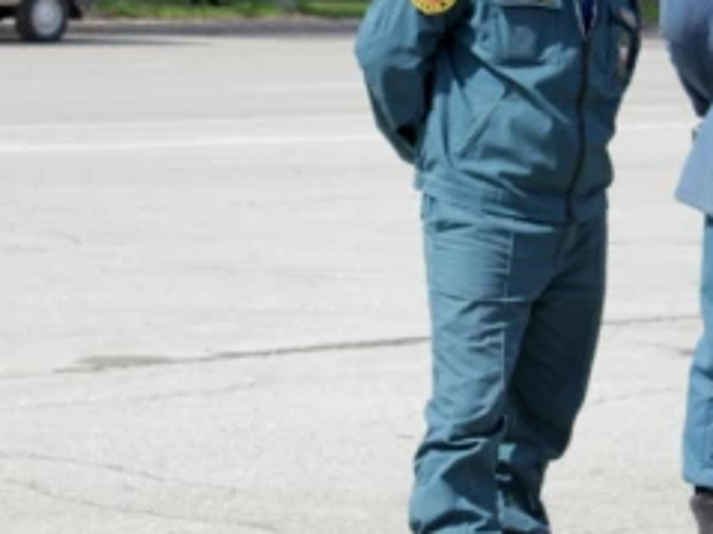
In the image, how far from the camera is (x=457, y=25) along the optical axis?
618cm

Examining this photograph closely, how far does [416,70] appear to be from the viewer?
613 centimetres

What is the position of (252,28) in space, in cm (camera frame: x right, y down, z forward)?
(-137, -313, 3923)

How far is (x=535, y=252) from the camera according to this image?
20.1 feet

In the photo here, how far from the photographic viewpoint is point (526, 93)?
6142mm

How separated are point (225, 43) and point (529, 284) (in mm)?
29517

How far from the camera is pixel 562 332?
6282 millimetres

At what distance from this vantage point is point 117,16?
128 feet

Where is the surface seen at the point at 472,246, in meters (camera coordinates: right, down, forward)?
(0.24, -0.04, 6.11)

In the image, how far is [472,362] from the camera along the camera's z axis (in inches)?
240

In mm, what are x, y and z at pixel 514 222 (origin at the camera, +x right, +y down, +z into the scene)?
(324, -92, 6117)

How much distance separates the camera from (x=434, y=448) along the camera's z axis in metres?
6.13

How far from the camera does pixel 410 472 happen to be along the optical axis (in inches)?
336
